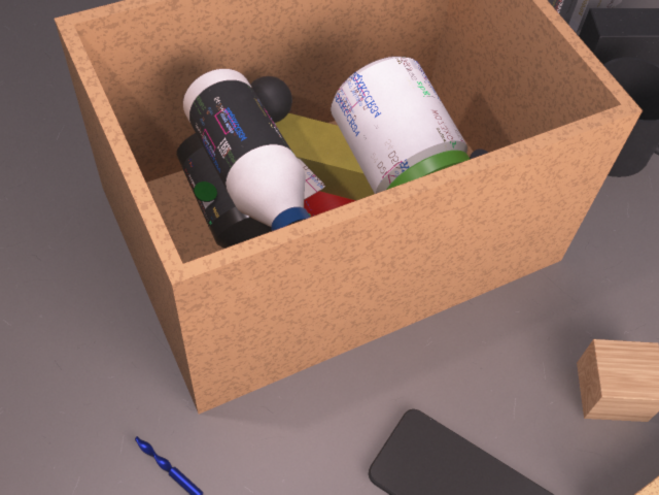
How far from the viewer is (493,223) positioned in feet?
2.242

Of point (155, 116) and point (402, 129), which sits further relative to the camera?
point (155, 116)

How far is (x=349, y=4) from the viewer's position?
2.534 feet

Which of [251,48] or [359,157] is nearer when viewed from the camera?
[359,157]

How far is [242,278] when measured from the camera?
1.873ft

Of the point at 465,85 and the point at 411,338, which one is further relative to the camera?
the point at 465,85

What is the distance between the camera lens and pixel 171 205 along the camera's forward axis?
83.3cm

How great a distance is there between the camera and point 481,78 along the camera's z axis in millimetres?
825

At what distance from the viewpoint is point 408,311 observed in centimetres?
75.2

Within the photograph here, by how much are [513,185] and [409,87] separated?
119 millimetres

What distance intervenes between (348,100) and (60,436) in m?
0.366

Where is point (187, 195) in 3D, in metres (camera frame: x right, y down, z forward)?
(-0.140, -0.052, 0.840)

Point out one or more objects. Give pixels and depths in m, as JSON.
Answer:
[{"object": "coin", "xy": [205, 192], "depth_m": 0.710}, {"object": "block", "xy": [622, 381], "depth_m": 0.705}]

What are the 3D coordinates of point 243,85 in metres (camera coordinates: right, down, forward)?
(-0.070, -0.132, 0.686)

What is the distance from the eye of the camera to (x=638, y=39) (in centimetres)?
91.0

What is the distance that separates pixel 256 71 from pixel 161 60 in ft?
0.327

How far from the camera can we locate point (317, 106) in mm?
871

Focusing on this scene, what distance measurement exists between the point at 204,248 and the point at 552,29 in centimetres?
37.3
